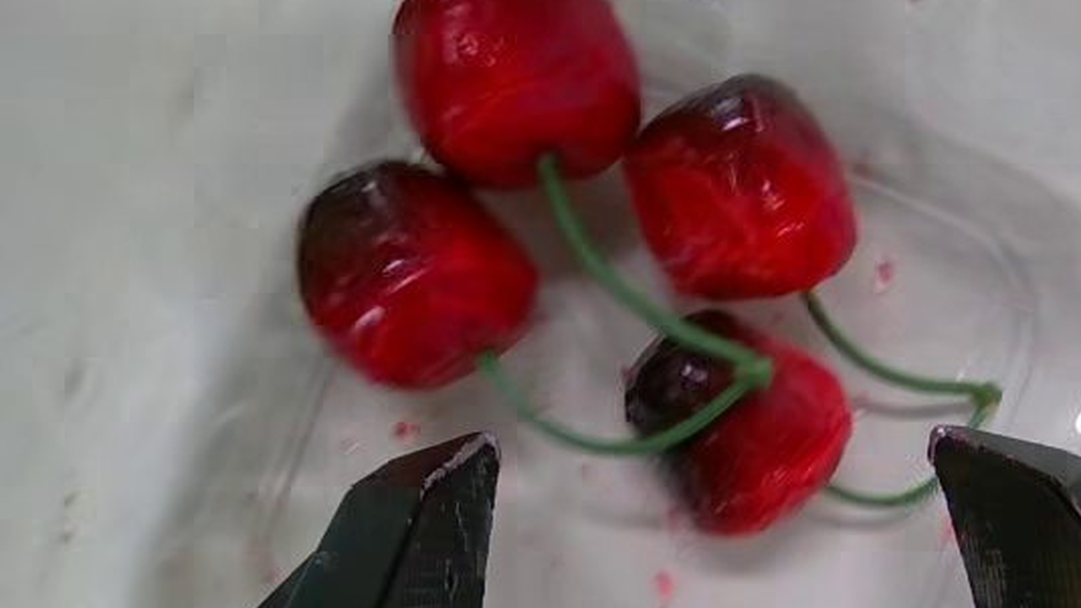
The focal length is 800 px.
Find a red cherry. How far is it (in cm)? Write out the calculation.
Pixel: (514, 55)
Opposite edges: (399, 83), (626, 44)
Apparent span = sqrt((626 - 399)^2 + (83 - 44)^2) = 230 px
Real span: about 2.9 cm
Depth = focal length * real span / apparent span = 800 * 2.9 / 230 = 10.1 cm
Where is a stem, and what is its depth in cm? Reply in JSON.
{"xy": [639, 445], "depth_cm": 11.3}
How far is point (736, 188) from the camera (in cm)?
9.9
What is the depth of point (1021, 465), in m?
0.081
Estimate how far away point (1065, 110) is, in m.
0.123
